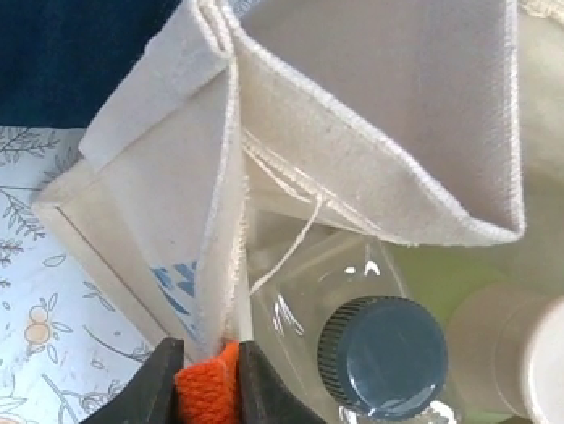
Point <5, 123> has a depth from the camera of 29.7cm.
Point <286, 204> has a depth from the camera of 13.7cm.
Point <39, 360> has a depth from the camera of 31.1cm.
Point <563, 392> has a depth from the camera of 19.0cm.
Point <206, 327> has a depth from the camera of 12.8cm.
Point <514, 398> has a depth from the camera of 19.2cm.
